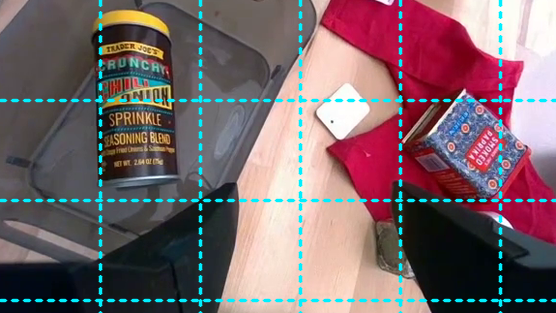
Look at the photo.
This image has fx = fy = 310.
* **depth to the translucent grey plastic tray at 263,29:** 11.3 inches
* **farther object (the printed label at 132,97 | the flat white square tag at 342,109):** The flat white square tag
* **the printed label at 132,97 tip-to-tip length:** 3.3 inches
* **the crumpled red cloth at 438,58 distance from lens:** 12.2 inches
